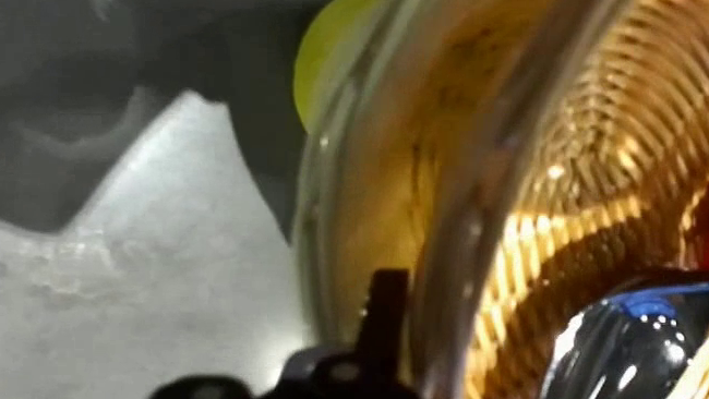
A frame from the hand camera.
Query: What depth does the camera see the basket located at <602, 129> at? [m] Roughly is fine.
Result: Around 0.23m.
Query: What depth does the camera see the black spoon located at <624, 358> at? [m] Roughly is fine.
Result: Around 0.20m.
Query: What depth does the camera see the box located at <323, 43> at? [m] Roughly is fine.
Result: Around 0.22m.
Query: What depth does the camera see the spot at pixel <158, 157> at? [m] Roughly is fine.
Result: Around 0.24m.
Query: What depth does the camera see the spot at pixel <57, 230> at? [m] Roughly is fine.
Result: Around 0.24m.
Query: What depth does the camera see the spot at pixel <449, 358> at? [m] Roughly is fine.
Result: Around 0.13m.
